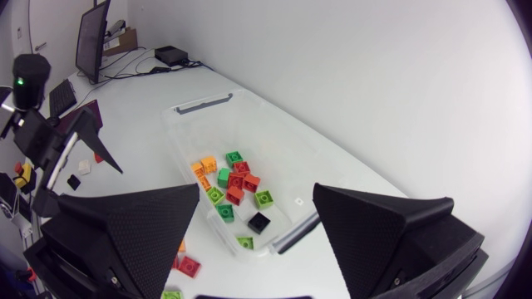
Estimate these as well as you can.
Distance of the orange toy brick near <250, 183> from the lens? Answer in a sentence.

The z-distance from the camera to the orange toy brick near <250, 183> is 39.3 cm.

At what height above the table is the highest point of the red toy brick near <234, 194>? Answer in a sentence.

The top of the red toy brick near <234, 194> is 3.6 cm above the table.

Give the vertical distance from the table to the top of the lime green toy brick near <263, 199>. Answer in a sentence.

The top of the lime green toy brick near <263, 199> is 2.7 cm above the table.

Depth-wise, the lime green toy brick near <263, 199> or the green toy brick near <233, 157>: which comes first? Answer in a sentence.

Between the lime green toy brick near <263, 199> and the green toy brick near <233, 157>, the one closer to the camera is the lime green toy brick.

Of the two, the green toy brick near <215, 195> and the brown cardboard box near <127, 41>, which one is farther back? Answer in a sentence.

As for the green toy brick near <215, 195> and the brown cardboard box near <127, 41>, the farther away is the brown cardboard box.

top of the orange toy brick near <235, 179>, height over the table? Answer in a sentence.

Measured up from the table, the highest point of the orange toy brick near <235, 179> is at 3.8 cm.

